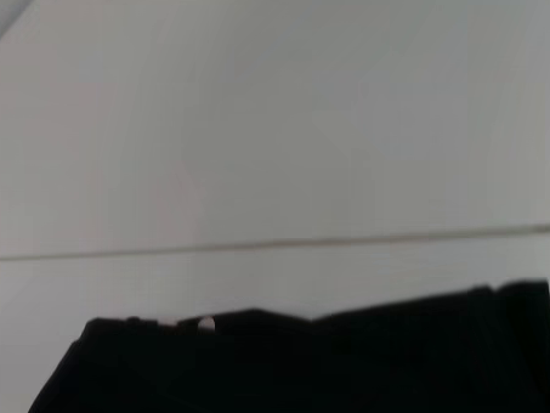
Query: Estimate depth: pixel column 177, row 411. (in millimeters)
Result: 338 millimeters
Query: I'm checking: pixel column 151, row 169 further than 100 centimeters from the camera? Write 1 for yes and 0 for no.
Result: 0
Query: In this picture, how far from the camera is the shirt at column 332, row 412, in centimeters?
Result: 30.3 centimeters
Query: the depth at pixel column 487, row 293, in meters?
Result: 0.318 meters
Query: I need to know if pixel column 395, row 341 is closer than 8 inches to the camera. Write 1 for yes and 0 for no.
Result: 0
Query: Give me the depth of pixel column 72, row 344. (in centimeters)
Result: 40.3 centimeters
